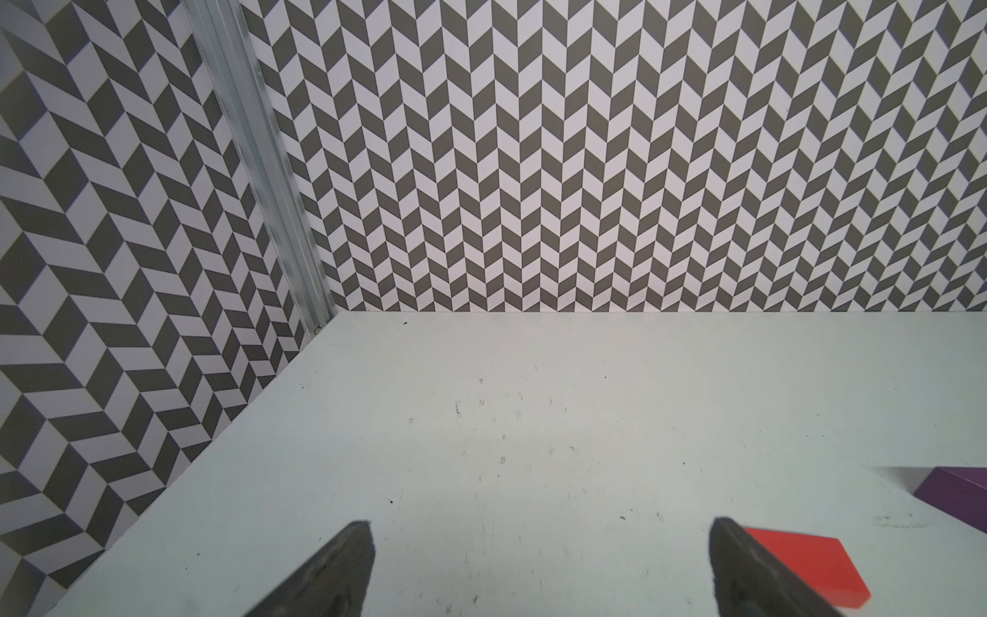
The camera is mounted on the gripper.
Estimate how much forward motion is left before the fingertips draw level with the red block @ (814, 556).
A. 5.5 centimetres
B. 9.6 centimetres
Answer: A
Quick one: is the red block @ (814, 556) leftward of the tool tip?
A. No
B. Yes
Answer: A
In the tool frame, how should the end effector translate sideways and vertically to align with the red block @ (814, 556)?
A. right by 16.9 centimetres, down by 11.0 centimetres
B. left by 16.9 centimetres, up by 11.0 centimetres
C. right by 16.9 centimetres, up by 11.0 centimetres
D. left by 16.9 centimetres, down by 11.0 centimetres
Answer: A
